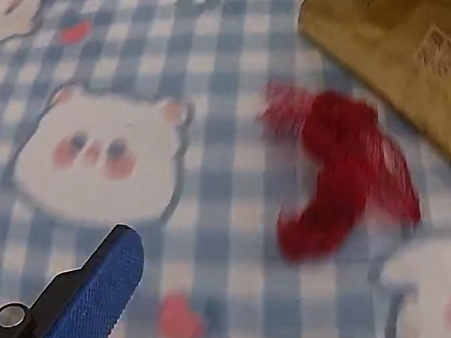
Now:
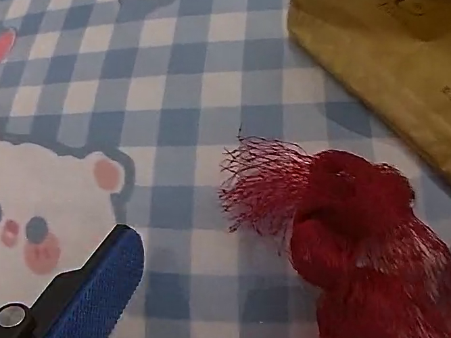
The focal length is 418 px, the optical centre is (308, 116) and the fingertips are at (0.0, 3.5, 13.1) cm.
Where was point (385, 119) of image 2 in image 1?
[362, 80]
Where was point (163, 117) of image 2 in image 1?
[214, 78]
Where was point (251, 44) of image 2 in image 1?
[273, 34]
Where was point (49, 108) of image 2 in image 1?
[125, 72]
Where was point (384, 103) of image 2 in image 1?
[361, 69]
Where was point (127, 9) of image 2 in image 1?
[182, 9]
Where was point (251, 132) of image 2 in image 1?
[274, 86]
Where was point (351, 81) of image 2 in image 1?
[340, 56]
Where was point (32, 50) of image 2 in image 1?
[108, 35]
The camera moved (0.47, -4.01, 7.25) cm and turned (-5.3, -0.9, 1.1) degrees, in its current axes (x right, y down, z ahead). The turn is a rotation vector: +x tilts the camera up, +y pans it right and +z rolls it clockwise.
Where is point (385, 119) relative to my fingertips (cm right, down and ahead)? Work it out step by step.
Same point in image 1: (362, 80)
Lens distortion: small
Without the rotation = (362, 80) rotated by (5.3, 0.9, -1.1) degrees = (368, 39)
Shift in y = 39 − 119 = -80 px
Pixels from centre = 39 − 116 = -77 px
Depth = (focal length × move down − pixels from centre × move ahead) / shift = (418 × (-4.01) − (-77) × 7.25) / (-80) = (-1676.18 − (-558.25)) / (-80) = -1117.93 / (-80) = 14.0 cm
Right of the camera = (x − centre x) × depth / focal length = (385 − 308) × 14.0 / 418 = 2.6 cm
Down from the camera = (y − centre y) × depth / focal length = (119 − 116) × 14.0 / 418 = 0.1 cm
From the fingertips = (right, down, depth) − fingertips = (2.6, 0.1, 14.0) − (0.0, 3.5, 13.1) = (2.6, -3.4, 0.9) cm
Between the fingers? no
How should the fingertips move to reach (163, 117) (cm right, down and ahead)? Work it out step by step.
Same point in image 1: (214, 78)
Lens distortion: small
Without the rotation = (214, 78) rotated by (5.3, 0.9, -1.1) degrees = (219, 41)
Shift in y = 41 − 117 = -76 px
Pixels from centre = 41 − 116 = -75 px
Depth = (focal length × move down − pixels from centre × move ahead) / shift = (418 × (-4.01) − (-75) × 7.25) / (-76) = (-1676.18 − (-543.75)) / (-76) = -1132.43 / (-76) = 14.9 cm
Right of the camera ≈ -5.4 cm
Down from the camera ≈ 0.1 cm
From the fingertips = (right, down, depth) − fingertips = (-5.4, 0.1, 14.9) − (0.0, 3.5, 13.1) = (-5.4, -3.4, 1.8) cm
Between the fingers? no
